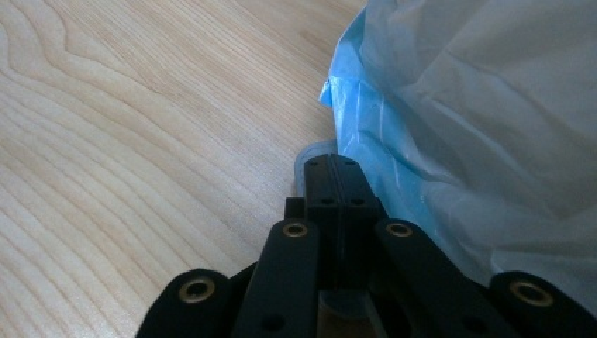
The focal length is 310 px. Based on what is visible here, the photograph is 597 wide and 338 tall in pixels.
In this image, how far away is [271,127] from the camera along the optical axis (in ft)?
0.475

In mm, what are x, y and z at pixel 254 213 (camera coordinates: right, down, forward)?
(-17, 18, 121)

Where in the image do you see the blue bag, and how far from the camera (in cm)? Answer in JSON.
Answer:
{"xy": [394, 141], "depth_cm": 8.0}

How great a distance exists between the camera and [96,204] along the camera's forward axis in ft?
0.379

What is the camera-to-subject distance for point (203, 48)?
0.170 m

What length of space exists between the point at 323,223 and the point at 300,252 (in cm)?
1.6

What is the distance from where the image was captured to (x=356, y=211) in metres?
0.076

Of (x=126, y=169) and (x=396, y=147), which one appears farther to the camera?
(x=126, y=169)

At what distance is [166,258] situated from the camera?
10.8cm

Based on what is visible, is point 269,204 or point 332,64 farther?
point 269,204

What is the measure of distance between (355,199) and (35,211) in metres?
0.116

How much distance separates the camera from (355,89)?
8.6cm

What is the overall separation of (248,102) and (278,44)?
0.050 m

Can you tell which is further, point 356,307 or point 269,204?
point 269,204

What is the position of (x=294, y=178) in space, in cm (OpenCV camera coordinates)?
(-0.1, 0.4, 13.1)

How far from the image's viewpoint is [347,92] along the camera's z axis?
0.281 ft

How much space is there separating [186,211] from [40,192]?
0.056 m

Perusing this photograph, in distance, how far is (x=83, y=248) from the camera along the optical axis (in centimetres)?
10.6
